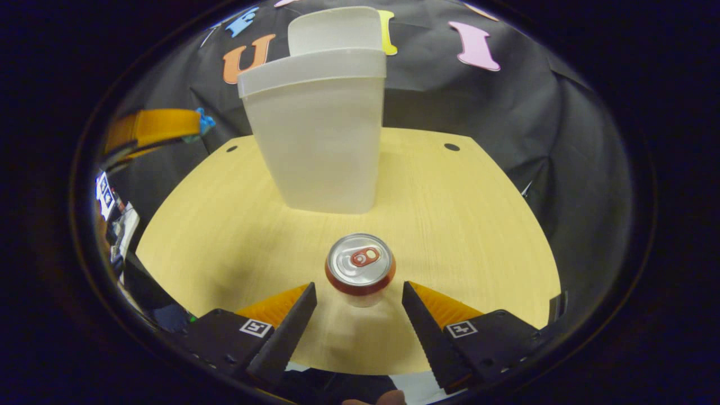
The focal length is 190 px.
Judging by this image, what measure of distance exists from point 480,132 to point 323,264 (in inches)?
29.42

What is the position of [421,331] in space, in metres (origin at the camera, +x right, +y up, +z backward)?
(0.040, -0.093, -0.087)

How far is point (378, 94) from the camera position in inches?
6.38

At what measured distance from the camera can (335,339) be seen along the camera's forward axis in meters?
0.165

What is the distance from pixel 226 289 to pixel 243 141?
70.3 cm

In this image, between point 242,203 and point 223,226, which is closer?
point 223,226

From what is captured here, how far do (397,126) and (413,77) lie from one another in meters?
0.237

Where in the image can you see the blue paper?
[203, 121]

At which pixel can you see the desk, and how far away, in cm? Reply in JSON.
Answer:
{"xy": [461, 225], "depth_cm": 28.9}

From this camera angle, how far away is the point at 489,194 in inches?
13.50

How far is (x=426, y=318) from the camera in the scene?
0.281 feet

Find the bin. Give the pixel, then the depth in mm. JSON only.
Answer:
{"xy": [314, 129], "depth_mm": 194}

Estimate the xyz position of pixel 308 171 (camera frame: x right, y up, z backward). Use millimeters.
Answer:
(-79, 62, -252)

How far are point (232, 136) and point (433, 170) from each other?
953 mm

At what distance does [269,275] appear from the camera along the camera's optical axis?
22.9 cm

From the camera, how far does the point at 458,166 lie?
427 millimetres

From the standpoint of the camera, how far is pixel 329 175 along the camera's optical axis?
255mm

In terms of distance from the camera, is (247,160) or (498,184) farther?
(247,160)

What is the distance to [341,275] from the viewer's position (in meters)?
0.133

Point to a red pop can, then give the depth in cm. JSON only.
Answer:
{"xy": [360, 268], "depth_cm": 13.5}

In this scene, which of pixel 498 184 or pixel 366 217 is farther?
pixel 498 184
